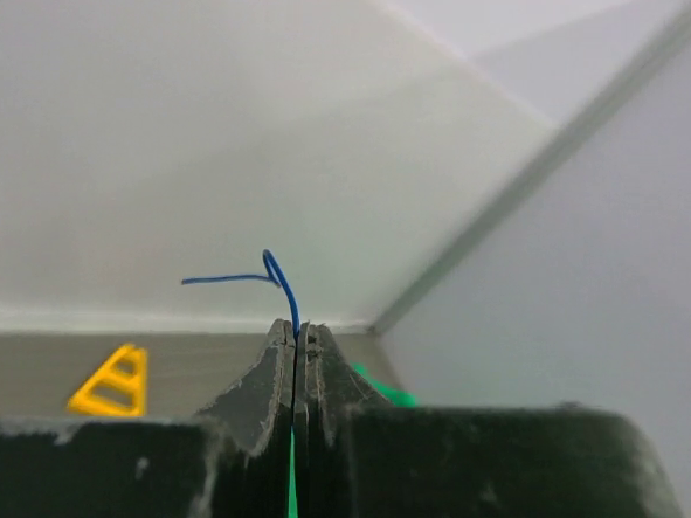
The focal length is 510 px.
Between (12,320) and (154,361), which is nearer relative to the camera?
(12,320)

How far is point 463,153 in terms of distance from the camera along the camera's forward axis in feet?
2.91

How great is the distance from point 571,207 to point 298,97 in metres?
0.58

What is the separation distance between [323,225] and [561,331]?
48.1cm

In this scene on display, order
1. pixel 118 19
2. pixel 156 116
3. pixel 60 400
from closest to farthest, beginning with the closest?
pixel 118 19 → pixel 156 116 → pixel 60 400

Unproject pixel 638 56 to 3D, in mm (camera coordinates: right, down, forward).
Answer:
(493, -341, 885)

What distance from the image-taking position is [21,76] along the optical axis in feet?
1.52

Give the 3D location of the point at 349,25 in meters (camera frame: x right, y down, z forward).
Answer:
(0.003, -0.272, 0.591)

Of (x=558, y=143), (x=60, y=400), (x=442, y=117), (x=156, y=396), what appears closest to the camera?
(x=60, y=400)

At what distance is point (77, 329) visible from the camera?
714 millimetres

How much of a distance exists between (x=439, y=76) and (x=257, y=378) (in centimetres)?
70.1

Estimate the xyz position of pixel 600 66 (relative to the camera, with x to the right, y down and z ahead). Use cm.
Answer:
(42.5, -32.3, 87.6)

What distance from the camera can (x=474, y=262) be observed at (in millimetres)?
1081

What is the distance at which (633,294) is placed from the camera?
87.7 cm

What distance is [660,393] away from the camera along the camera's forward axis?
2.739 ft

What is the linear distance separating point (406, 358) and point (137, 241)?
69.3 centimetres

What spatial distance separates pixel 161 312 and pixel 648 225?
0.82 meters

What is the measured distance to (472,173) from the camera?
949mm

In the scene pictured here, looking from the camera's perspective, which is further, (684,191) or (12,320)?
(684,191)

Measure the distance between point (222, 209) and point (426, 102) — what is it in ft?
1.10

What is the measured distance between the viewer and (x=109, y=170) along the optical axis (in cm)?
58.2

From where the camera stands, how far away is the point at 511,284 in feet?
3.35

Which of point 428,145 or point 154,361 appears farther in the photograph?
point 428,145
